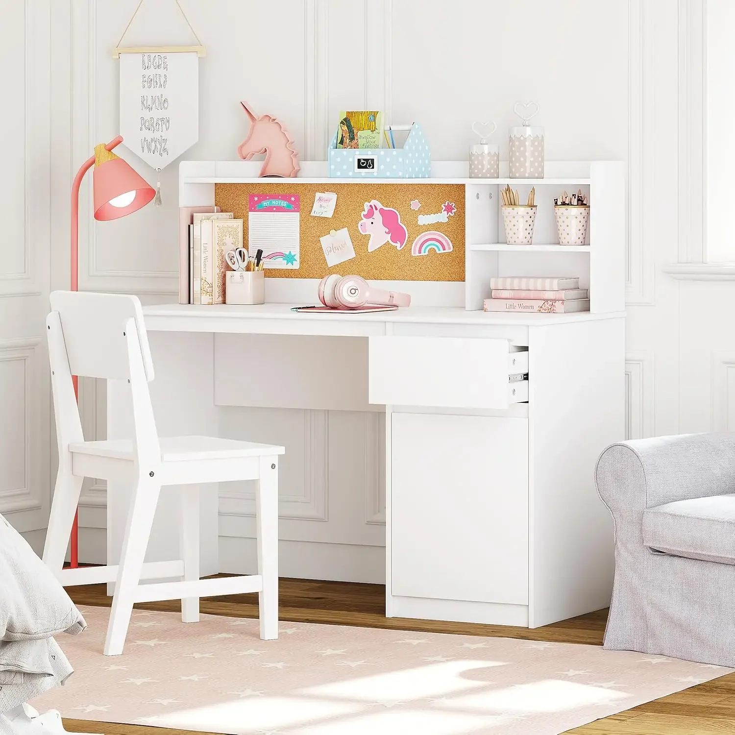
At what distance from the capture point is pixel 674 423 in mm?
6043

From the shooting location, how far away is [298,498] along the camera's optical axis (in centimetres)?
671

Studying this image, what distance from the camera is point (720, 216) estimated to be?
6056 millimetres

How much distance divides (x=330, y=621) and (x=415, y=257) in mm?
1207

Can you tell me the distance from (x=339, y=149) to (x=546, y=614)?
59.2 inches

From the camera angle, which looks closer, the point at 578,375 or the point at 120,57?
the point at 578,375

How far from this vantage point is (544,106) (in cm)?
619

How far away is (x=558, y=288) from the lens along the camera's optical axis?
5882mm

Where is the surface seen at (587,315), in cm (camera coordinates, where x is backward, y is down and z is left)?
(-585, -14, -59)

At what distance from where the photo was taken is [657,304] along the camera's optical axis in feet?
19.8

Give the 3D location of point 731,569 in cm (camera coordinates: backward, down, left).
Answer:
(-490, 45, -81)

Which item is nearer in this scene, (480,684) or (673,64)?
(480,684)

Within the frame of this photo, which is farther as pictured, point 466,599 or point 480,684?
point 466,599

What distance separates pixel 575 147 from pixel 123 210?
4.36 ft

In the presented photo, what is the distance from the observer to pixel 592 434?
586cm

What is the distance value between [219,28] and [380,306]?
123 cm

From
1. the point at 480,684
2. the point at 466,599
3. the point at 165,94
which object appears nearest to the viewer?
the point at 480,684

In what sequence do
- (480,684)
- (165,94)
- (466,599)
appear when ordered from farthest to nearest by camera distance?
(165,94) > (466,599) > (480,684)

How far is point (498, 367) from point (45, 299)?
87.0 inches

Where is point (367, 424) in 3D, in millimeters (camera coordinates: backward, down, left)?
(-6534, 169, 1)

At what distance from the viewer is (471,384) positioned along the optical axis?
5355 mm

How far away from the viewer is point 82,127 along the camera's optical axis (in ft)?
22.9

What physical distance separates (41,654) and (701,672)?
175 centimetres
